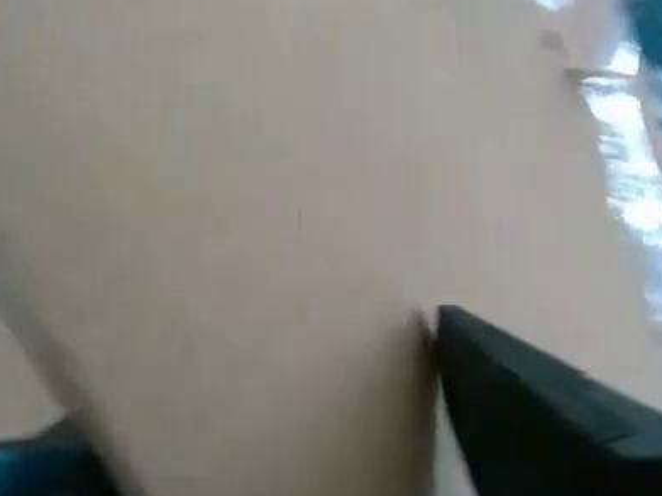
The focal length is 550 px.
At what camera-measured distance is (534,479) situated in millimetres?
77

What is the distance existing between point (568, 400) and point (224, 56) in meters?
0.085

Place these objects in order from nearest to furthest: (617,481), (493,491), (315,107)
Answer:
(617,481) → (493,491) → (315,107)

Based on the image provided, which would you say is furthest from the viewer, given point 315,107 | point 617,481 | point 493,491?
point 315,107

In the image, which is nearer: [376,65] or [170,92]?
[170,92]

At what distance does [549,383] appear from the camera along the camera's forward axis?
0.078m

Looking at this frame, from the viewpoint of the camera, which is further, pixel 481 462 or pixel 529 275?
pixel 529 275

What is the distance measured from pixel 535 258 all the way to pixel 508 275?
0.069 ft

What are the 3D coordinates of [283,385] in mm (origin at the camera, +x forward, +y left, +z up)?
(90, 8, -23)

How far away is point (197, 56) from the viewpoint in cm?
10.3

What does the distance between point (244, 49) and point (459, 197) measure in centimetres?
7.0

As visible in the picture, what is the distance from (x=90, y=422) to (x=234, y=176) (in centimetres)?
5.2

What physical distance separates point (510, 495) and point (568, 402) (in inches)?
0.78

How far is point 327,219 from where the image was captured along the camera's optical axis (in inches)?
4.40

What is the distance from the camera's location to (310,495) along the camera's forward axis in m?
0.087

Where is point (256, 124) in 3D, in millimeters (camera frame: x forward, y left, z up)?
(108, 15, 24)

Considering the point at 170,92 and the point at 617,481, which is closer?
the point at 617,481

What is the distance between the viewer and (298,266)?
10.2 cm

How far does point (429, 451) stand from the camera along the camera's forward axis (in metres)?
0.107

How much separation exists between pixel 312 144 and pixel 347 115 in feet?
0.056

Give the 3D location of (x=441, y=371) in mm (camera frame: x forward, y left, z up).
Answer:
(106, -21, -24)

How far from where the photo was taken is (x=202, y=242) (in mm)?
90

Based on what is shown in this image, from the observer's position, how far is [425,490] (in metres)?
0.104
